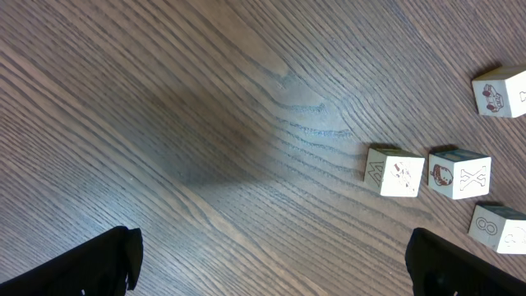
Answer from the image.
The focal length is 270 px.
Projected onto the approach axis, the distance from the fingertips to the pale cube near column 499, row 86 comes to 12.4 centimetres.
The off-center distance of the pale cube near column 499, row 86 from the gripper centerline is 17.3 centimetres right.
